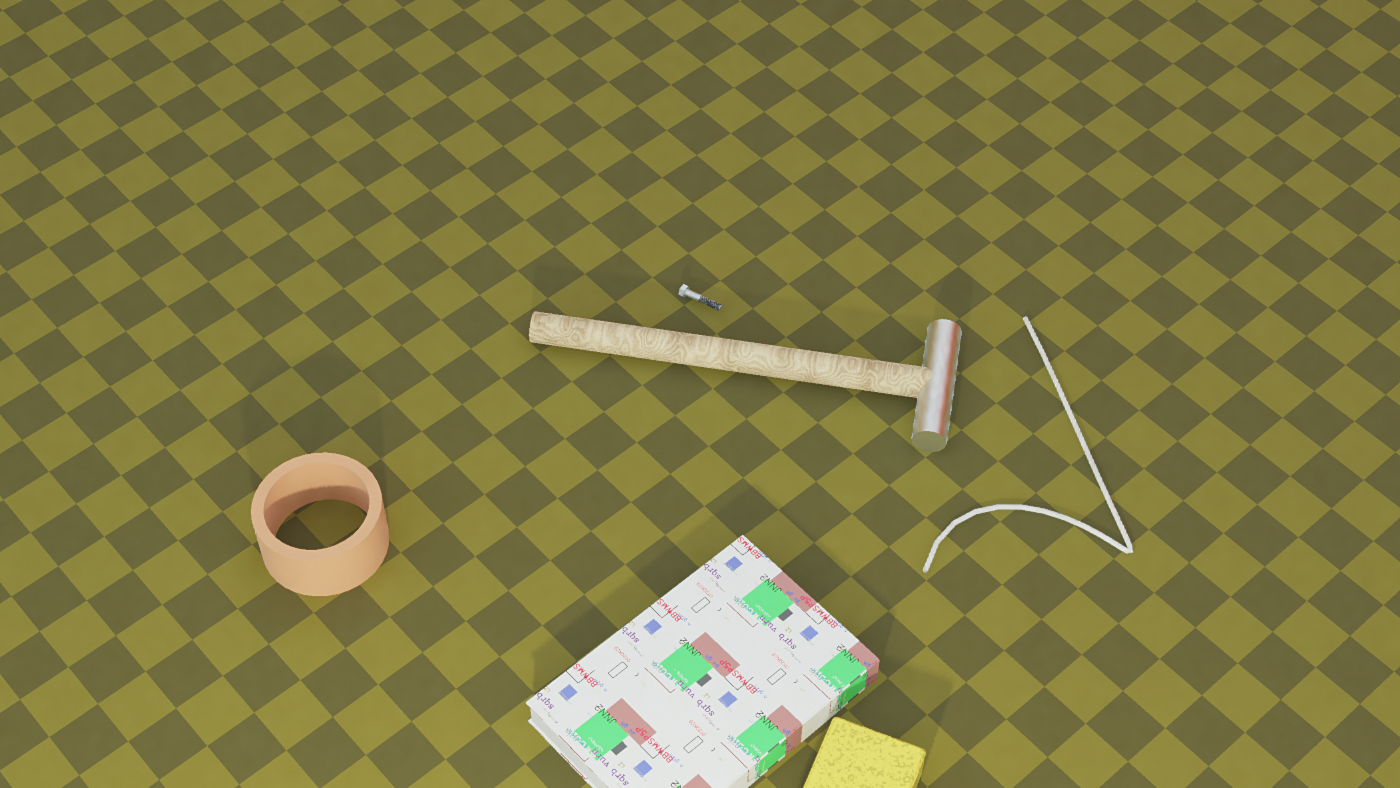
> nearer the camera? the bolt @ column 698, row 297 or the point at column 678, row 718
The point at column 678, row 718
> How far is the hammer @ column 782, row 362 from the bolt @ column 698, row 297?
0.3ft
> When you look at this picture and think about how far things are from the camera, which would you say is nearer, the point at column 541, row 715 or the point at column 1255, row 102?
The point at column 541, row 715
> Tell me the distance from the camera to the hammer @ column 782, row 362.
5.3ft
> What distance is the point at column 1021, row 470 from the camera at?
5.2ft
